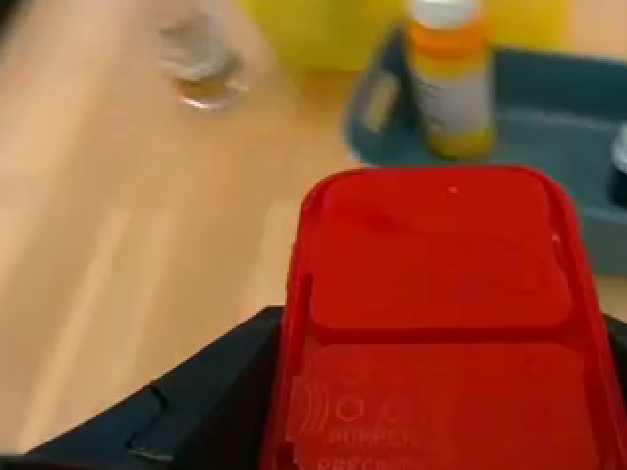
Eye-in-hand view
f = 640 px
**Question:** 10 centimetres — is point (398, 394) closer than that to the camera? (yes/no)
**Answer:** yes

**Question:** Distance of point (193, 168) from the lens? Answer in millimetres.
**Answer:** 364 millimetres

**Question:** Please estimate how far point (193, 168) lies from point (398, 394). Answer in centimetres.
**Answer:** 29.8 centimetres

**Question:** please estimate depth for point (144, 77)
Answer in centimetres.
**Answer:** 41.7 centimetres

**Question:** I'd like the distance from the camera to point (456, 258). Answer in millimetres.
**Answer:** 97 millimetres

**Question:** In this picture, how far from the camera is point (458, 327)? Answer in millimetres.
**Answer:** 88 millimetres

